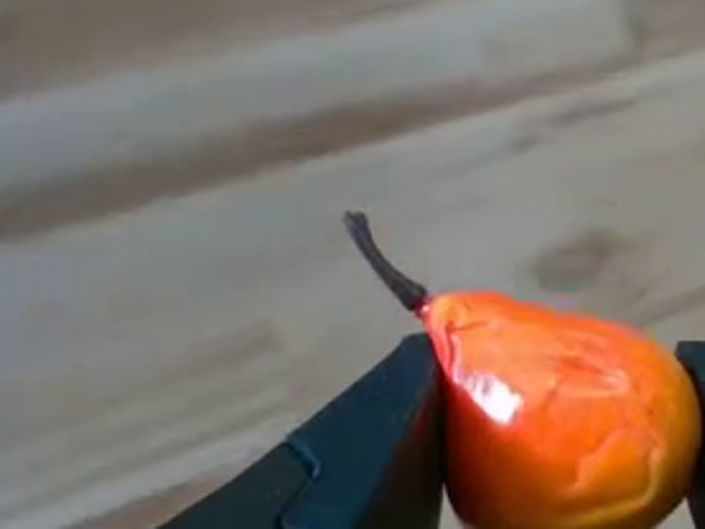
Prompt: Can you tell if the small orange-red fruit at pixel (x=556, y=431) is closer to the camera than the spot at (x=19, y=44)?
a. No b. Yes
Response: b.

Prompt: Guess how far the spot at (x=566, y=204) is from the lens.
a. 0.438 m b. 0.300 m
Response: b.

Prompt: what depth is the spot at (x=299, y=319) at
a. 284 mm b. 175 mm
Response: a.

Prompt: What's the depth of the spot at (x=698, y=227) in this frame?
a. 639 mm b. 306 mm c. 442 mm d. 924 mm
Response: b.

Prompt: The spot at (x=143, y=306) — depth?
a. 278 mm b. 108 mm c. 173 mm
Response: a.

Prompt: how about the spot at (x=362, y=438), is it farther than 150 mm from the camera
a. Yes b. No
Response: b.

